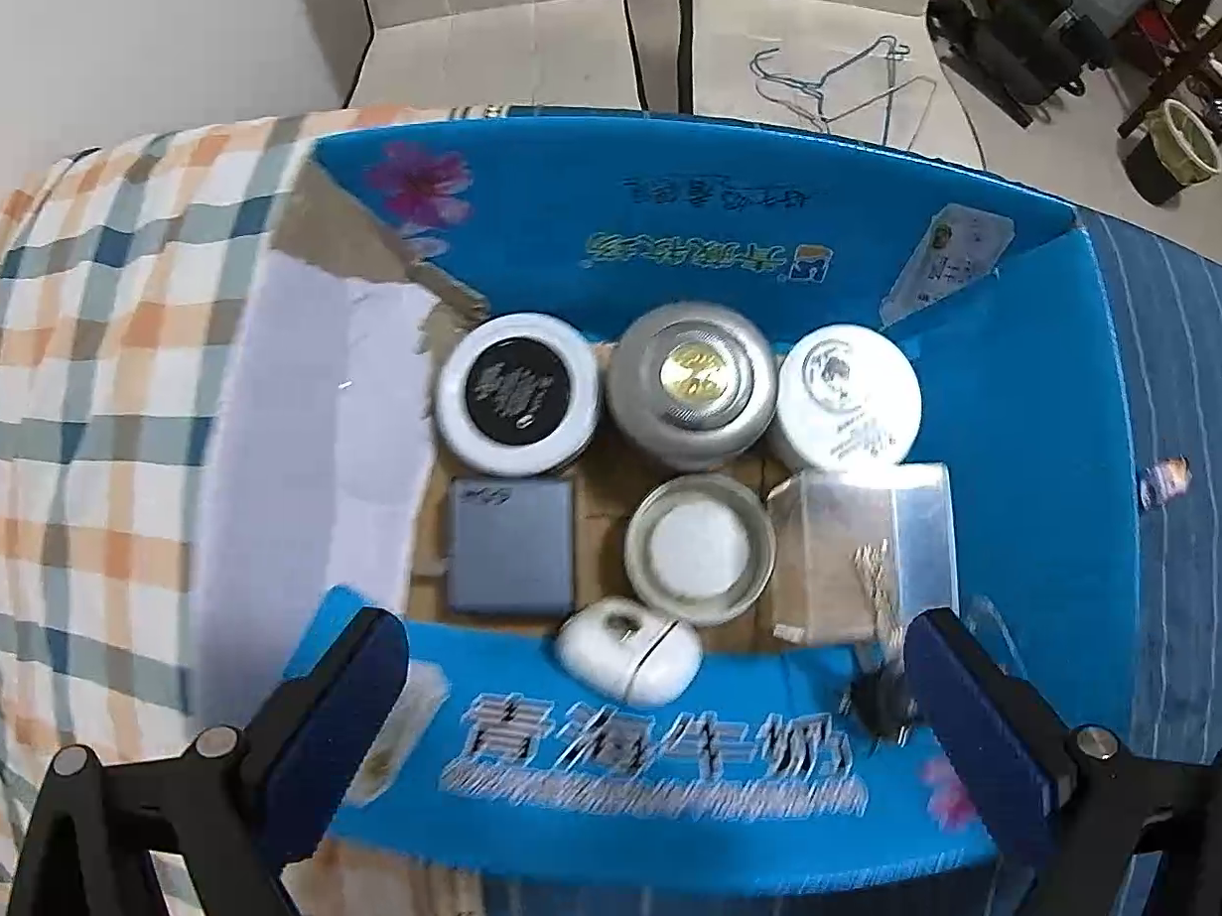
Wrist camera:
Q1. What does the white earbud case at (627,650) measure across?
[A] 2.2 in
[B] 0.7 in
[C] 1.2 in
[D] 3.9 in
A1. A

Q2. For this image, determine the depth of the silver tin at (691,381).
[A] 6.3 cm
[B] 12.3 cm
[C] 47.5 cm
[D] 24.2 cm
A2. D

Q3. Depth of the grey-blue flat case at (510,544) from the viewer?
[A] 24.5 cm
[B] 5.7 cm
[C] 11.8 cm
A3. A

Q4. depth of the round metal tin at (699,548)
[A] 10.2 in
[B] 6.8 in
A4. A

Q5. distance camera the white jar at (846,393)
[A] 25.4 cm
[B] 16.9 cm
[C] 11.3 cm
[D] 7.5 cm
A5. A

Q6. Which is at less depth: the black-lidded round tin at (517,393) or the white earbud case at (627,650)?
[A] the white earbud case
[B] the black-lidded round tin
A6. A

